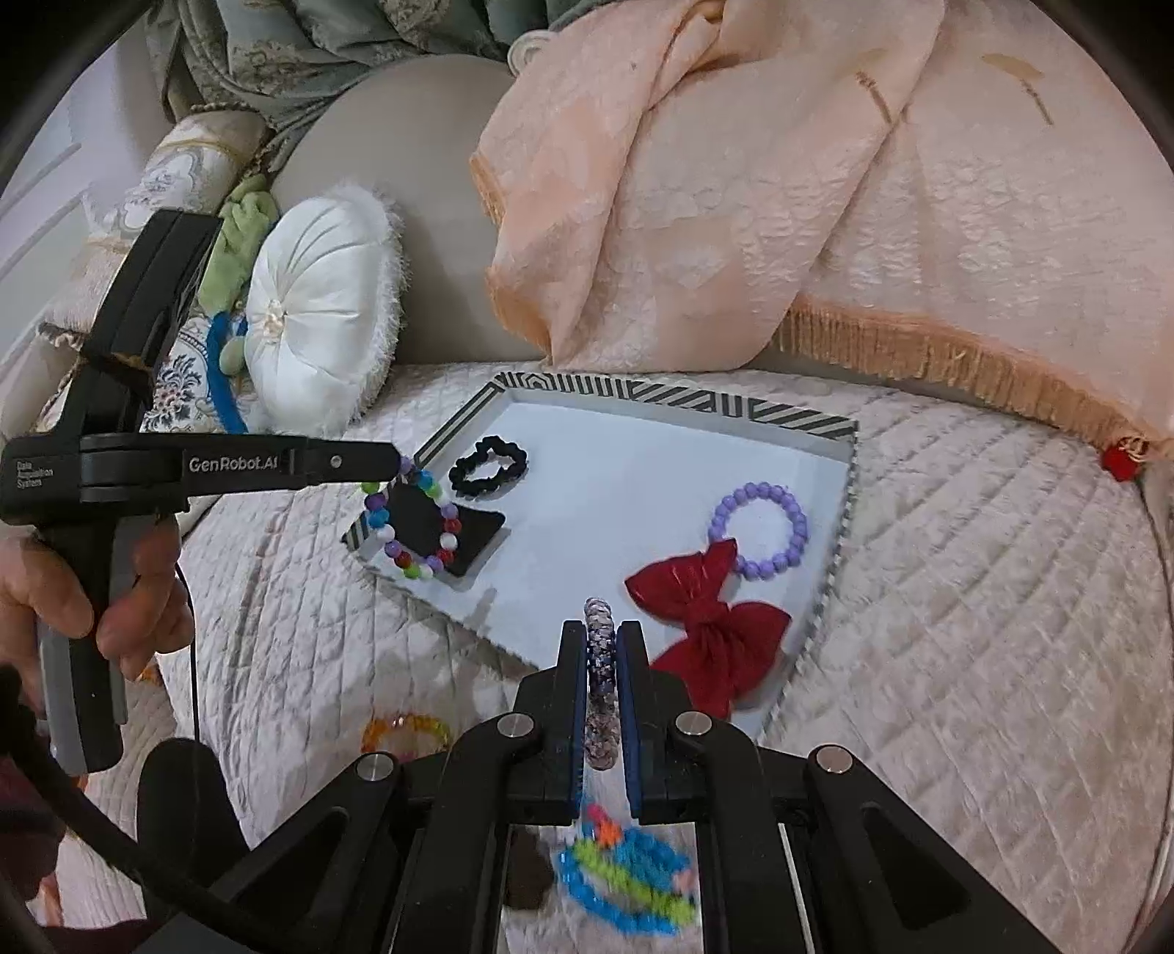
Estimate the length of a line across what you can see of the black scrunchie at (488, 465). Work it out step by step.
Actual size ≈ 6.7 cm
Edge pixels: (450, 482), (521, 448)
Size in pixels = √((521 - 450)² + (482 - 448)²) = 79 px
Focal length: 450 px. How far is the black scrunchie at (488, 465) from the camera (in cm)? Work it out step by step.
Distance = focal length × actual size / size in pixels = 450 × 6.7 / 79 = 38.2 cm
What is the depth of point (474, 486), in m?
0.356
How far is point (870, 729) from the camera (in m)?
0.175
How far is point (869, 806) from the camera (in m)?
0.048
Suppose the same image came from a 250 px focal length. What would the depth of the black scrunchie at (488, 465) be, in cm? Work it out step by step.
Distance = focal length × actual size / size in pixels = 250 × 6.7 / 79 = 21.2 cm
